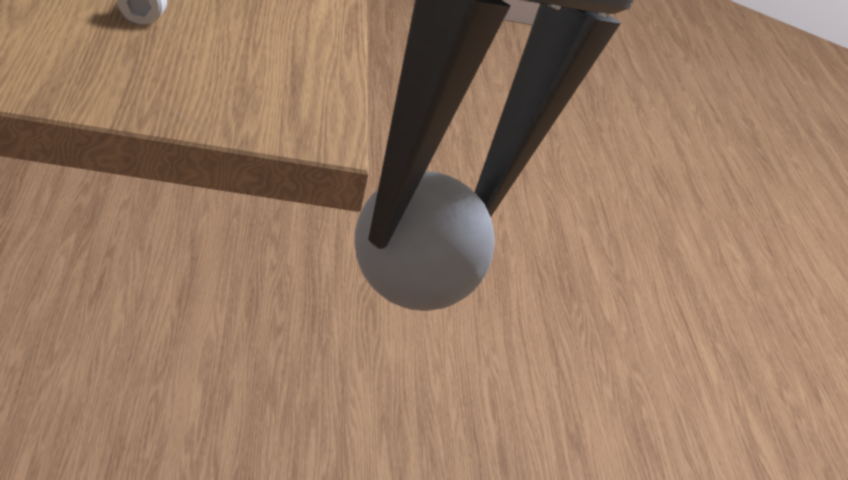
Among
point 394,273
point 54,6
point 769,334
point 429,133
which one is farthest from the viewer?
point 769,334

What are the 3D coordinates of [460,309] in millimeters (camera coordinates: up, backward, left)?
(-109, -2005, -57)

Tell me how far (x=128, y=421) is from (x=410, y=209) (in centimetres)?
122.0

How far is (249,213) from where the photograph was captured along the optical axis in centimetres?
211.9

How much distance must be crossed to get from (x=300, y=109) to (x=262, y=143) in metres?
0.058

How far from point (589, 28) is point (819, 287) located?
191.7 centimetres

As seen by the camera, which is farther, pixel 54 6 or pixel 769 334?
pixel 769 334

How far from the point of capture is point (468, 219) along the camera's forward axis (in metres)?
0.500

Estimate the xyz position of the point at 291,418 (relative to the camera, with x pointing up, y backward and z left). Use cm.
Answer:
(-23.7, -170.3, 17.6)

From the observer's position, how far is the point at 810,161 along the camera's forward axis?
109.00 inches

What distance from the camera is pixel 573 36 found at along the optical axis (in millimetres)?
506

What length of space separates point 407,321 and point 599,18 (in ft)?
4.786

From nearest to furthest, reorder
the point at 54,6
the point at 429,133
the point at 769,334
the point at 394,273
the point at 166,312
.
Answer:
the point at 429,133, the point at 394,273, the point at 54,6, the point at 166,312, the point at 769,334

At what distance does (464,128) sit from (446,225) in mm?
2076

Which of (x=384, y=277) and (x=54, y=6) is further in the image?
(x=54, y=6)

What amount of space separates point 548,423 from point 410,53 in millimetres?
1398

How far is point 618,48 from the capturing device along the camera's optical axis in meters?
3.109

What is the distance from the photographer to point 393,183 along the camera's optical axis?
479 mm

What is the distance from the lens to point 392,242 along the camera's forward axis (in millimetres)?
496

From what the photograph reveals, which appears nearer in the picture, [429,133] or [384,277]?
[429,133]

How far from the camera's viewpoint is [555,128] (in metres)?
2.645

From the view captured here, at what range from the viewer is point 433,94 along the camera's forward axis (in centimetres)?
45.6

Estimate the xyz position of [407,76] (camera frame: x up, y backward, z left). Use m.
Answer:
(0.059, -0.462, 0.006)
